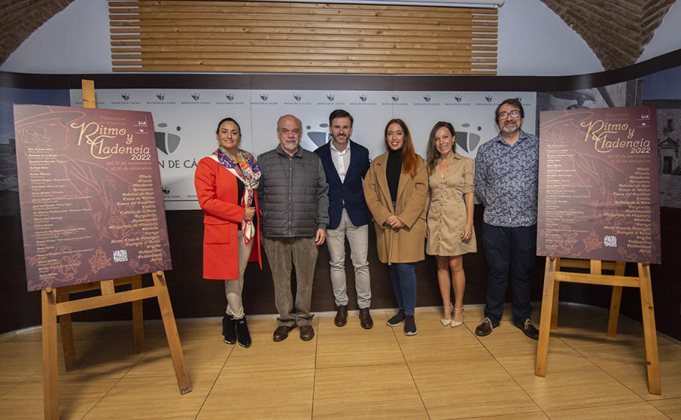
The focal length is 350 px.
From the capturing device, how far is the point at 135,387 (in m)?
2.42

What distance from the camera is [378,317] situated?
3.54m

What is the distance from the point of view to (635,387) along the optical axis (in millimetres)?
2301

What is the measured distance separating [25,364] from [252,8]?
3.66 m

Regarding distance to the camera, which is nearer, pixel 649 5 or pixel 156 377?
pixel 156 377

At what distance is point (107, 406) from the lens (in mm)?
2213

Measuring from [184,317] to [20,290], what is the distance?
1.49 metres

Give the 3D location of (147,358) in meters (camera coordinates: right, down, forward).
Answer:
(-1.55, 1.19, 2.82)

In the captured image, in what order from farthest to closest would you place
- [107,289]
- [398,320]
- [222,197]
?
[398,320]
[222,197]
[107,289]

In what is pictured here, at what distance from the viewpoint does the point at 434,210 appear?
3.12 meters

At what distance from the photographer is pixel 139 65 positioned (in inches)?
137

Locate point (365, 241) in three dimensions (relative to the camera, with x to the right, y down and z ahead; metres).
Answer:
(0.23, 0.29, 3.23)

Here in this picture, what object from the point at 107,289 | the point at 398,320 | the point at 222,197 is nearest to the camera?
the point at 107,289

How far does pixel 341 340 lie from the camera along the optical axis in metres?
3.05

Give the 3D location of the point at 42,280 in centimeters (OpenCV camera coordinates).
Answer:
(-167, 40, 197)

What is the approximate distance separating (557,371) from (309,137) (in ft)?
9.29

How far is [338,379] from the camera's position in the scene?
2.46 m

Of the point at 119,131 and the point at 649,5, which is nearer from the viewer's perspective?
the point at 119,131

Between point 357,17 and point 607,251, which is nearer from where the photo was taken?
point 607,251

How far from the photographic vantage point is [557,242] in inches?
95.7

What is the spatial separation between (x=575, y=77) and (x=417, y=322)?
118 inches

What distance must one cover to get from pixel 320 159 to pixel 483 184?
1.46m

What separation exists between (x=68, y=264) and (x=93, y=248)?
0.15 m
